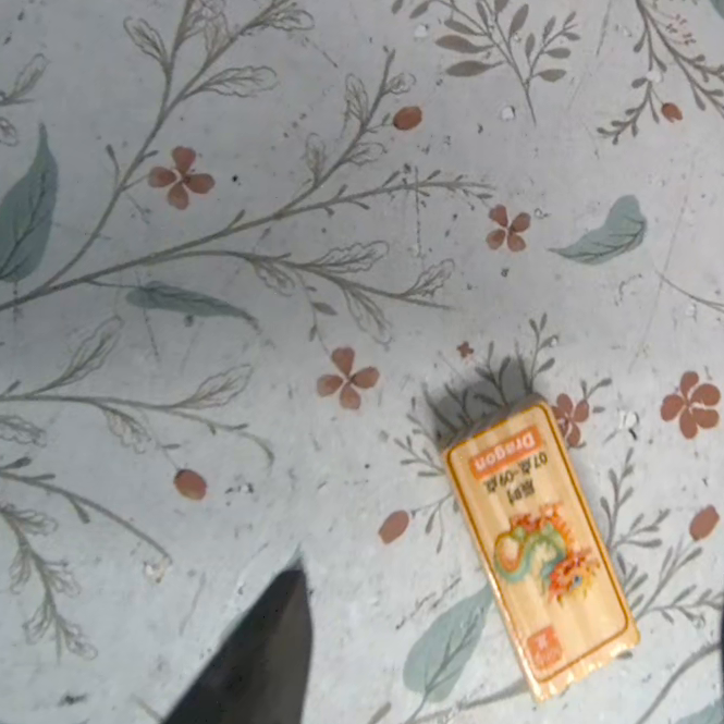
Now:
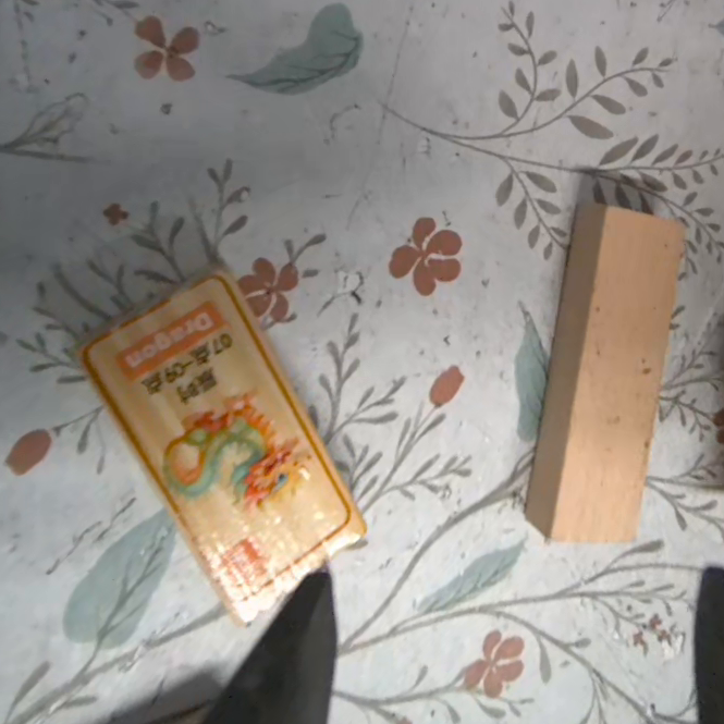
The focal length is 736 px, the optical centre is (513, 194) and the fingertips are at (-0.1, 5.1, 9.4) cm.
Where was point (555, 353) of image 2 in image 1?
out of view
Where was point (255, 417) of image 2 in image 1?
[560, 524]
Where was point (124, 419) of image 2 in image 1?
[470, 511]
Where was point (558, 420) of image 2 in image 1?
out of view
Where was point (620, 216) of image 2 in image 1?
out of view
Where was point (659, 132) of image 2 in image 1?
out of view
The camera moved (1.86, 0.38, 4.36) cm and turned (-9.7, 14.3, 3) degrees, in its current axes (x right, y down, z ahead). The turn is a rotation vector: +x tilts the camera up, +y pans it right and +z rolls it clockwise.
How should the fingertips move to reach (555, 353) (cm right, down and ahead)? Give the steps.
Same point in image 1: out of view, so can't triangulate
Depth by eye ≈ 18.3 cm
Right of the camera ≈ 1.1 cm
Down from the camera ≈ 3.7 cm
From the fingertips = (right, down, depth) − fingertips = (1.1, 3.7, 18.3) − (-0.1, 5.1, 9.4) = (1.2, -1.4, 8.9) cm
If I closed now, would that point be between the fingertips? no
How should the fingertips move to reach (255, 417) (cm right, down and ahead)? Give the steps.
Same point in image 1: (560, 524)
Lens distortion: small
Without the rotation = (560, 524) rotated by (9.7, -14.3, -3) degrees = (390, 388)
Disparity in x = 390 − 255 = 135 px
Pixels from centre = 390 − 513 = -123 px
Depth = (focal length × move right − pixels from centre × move ahead) ÷ disparity = (736 × 1.86 − (-123) × 4.36) ÷ 135 = (1368.96 − (-536.28)) ÷ 135 = 1905.24 ÷ 135 = 14.1 cm
Right of the camera ≈ -5.0 cm
Down from the camera ≈ 4.0 cm
From the fingertips = (right, down, depth) − fingertips = (-5.0, 4.0, 14.1) − (-0.1, 5.1, 9.4) = (-4.9, -1.1, 4.7) cm
If I closed now, would that point be between the fingertips? no
